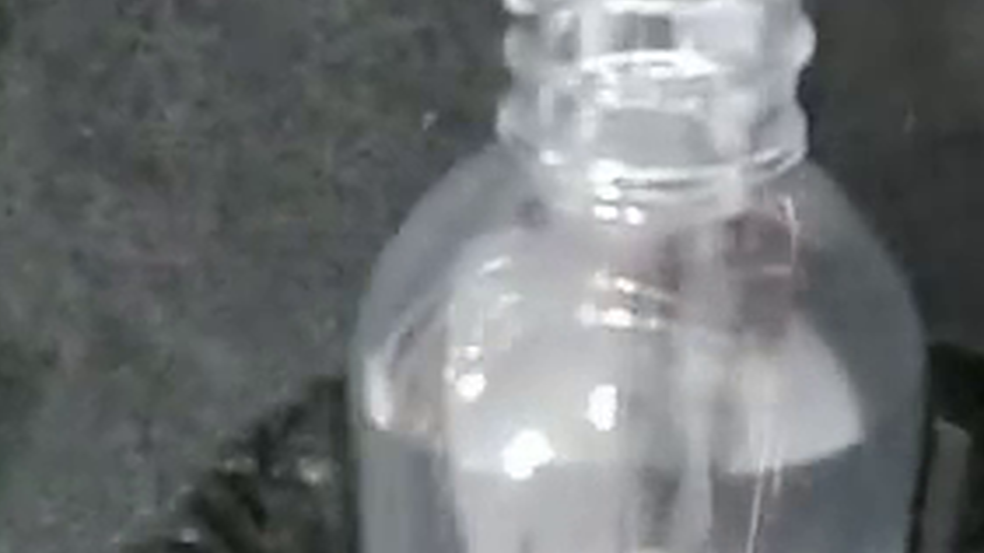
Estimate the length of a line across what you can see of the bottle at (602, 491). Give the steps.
True span ~ 4.1 cm
Opposite edges: (362, 491), (912, 491)
Span in pixels = 912 - 362 = 550 px
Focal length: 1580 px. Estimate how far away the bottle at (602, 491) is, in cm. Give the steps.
Distance from the camera = focal length * true span / span in pixels = 1580 * 4.1 / 550 = 11.8 cm
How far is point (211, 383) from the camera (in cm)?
14.0
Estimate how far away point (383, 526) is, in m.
0.117
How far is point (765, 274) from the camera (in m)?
0.117
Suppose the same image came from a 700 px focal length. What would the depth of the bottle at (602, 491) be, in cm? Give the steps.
Distance from the camera = focal length * true span / span in pixels = 700 * 4.1 / 550 = 5.2 cm
